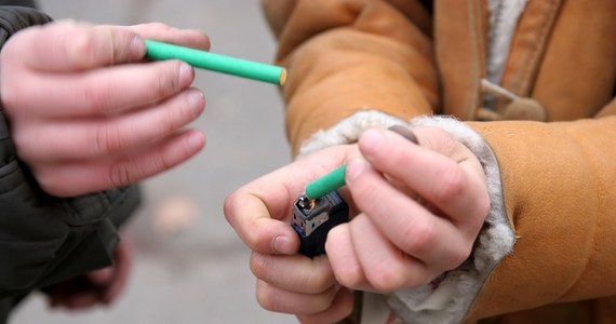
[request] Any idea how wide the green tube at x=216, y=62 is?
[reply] 0.8 cm.
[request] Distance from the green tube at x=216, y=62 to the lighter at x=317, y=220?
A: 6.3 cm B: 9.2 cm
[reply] B
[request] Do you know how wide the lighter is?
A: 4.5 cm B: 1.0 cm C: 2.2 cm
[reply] C
